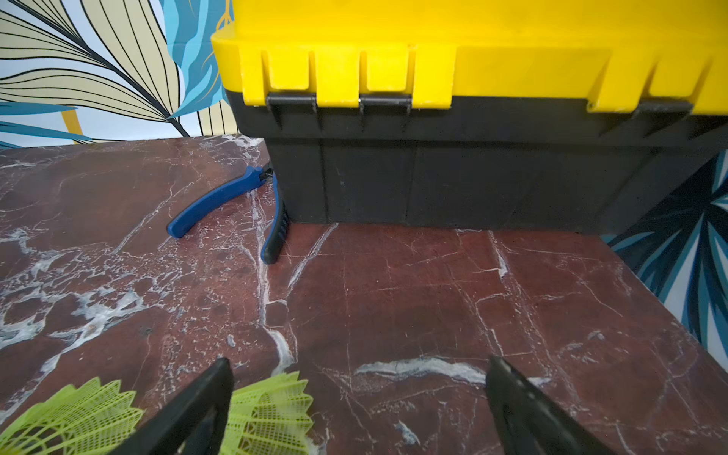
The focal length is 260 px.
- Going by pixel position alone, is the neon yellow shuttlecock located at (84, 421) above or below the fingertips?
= below
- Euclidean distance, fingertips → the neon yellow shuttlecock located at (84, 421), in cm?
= 17.3
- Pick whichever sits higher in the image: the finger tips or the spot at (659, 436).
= the finger tips
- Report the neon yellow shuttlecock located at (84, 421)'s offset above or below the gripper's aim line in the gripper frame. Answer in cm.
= down: 7.1
